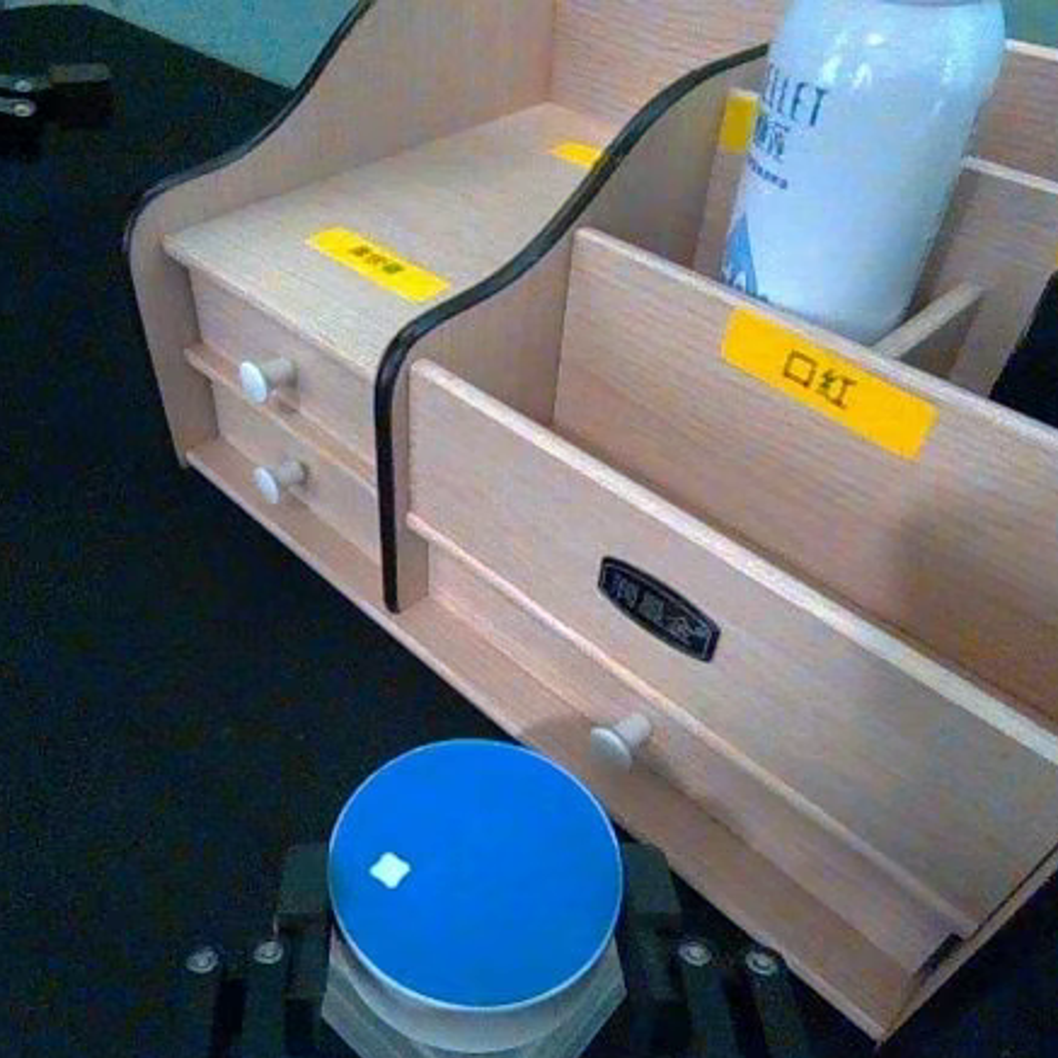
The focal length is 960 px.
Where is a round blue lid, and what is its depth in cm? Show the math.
Pixel: (475, 872)
Endpoints: (330, 875), (621, 875)
Apparent size = 621 − 330 = 291 px
Actual size ≈ 4.7 cm
Distance from the camera = focal length × actual size ÷ apparent size = 960 × 4.7 ÷ 291 = 15.5 cm
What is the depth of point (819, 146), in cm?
19.1
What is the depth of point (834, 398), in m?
0.208
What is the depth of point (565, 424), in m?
0.278
